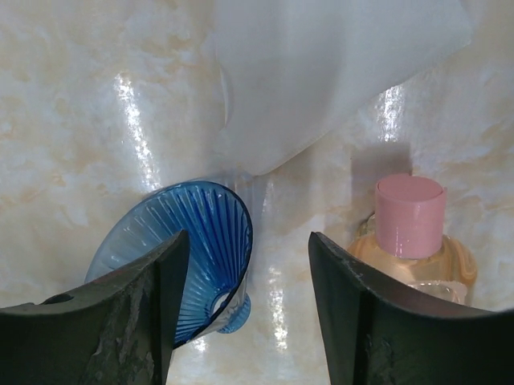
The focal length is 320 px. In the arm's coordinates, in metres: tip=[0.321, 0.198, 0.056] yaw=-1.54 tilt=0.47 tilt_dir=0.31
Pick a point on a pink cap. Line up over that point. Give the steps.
Pink cap: pixel (409, 202)
Spot straight below the gripper: (259, 200)
Error right in the picture ~ 0.069 m
Error up in the picture ~ 0.023 m
Picture right, in the arm's axes = (cos(yaw), sin(yaw)) = (cos(-1.54), sin(-1.54)) = (0.031, -1.000)
Picture up, in the arm's axes = (-sin(yaw), cos(yaw)) = (1.000, 0.031)
Move = error right * picture right + error up * picture up = 0.069 * (0.031, -1.000) + 0.023 * (1.000, 0.031) = (0.025, -0.068) m
New position = tip + move = (0.321, 0.198) + (0.025, -0.068) = (0.346, 0.130) m
Length of the move = sqrt(0.025**2 + (-0.068)**2) = 0.072 m
Lined up before the move (within 0.02 m)? 0.072 >= 0.02, so no
